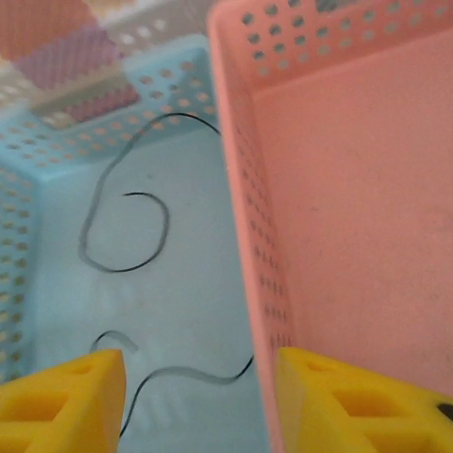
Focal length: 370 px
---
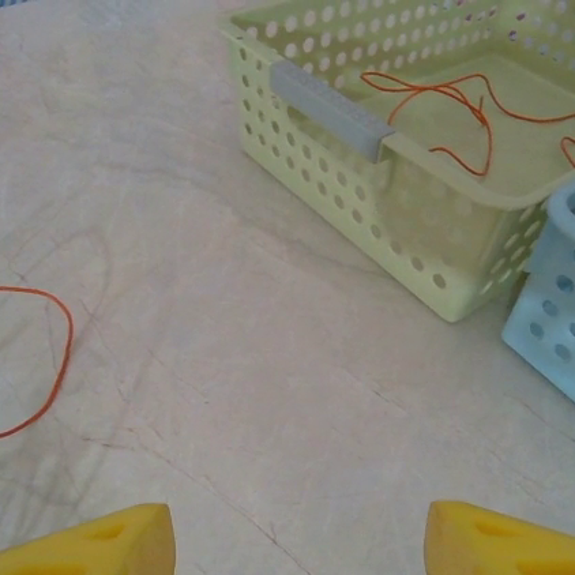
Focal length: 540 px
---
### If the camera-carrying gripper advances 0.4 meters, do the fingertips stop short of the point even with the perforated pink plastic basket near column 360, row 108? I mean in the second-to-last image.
No.

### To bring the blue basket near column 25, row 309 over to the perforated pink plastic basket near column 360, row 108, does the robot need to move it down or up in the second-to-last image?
Up.

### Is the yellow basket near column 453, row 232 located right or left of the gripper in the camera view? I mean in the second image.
Right.

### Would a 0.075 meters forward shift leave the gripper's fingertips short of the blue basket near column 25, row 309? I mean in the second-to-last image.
Yes.

